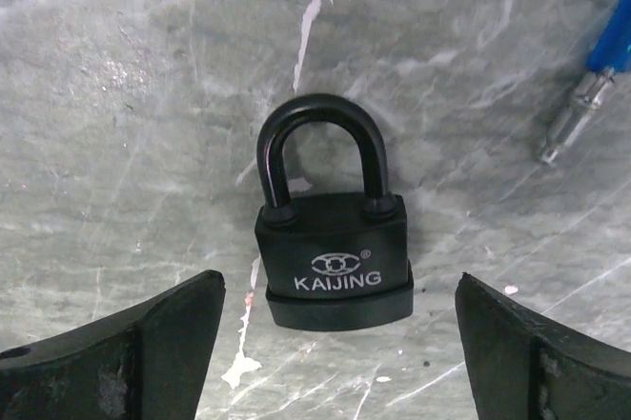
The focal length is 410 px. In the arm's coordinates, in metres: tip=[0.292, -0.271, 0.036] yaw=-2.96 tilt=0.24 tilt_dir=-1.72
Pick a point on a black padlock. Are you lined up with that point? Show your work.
Black padlock: pixel (330, 235)
Going straight down, the gripper lands at: (338, 279)
Error right in the image ≈ -0.002 m
Error up in the image ≈ 0.021 m
Image right, in the arm's axes = (cos(yaw), sin(yaw)) = (cos(-2.96), sin(-2.96)) = (-0.984, -0.181)
Image up, in the arm's axes = (-sin(yaw), cos(yaw)) = (0.181, -0.984)
Move = error right × image right + error up × image up = -0.002 × (-0.984, -0.181) + 0.021 × (0.181, -0.984) = (0.006, -0.020) m
Goal = tip + move = (0.292, -0.271) + (0.006, -0.020) = (0.298, -0.291) m
Length of the move = √(0.006² + (-0.020)²) = 0.021 m
Lined up (within 0.02 m)? 0.021 ≥ 0.02, so no
